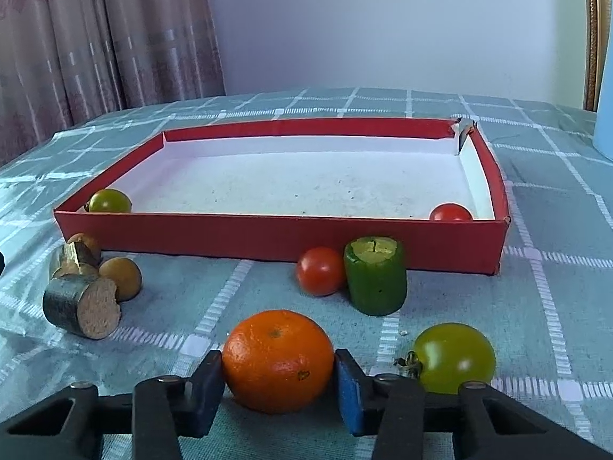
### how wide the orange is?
3.7 centimeters

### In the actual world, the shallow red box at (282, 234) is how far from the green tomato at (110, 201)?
15.0 centimeters

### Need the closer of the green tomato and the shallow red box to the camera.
The shallow red box

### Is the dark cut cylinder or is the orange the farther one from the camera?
The dark cut cylinder

